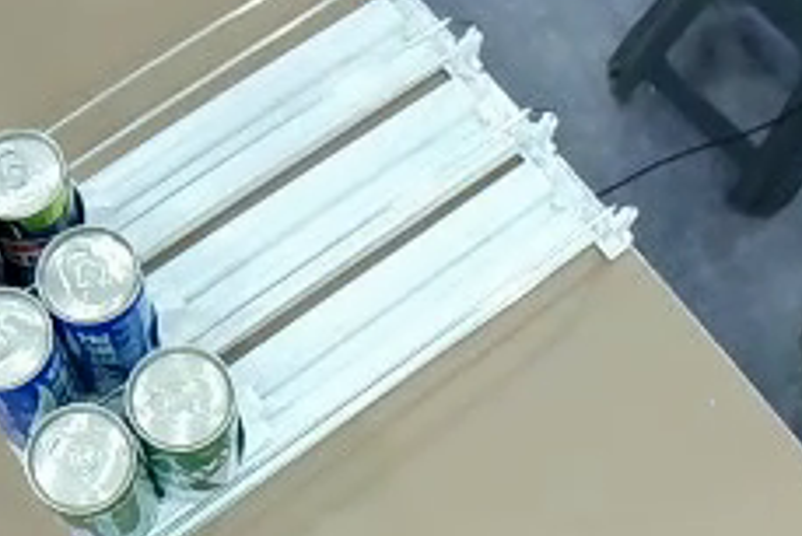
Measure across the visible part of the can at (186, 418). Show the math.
Actual span ≈ 5.2 cm
Opposite edges: (127, 418), (239, 418)
Span in pixels = 239 − 127 = 112 px
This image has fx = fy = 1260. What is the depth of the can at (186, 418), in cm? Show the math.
Depth = focal length × actual span / span in pixels = 1260 × 5.2 / 112 = 58.5 cm
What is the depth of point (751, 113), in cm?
182.0
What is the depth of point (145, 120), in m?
0.786
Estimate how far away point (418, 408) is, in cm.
73.2
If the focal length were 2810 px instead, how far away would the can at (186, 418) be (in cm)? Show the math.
Depth = focal length × actual span / span in pixels = 2810 × 5.2 / 112 = 130.5 cm
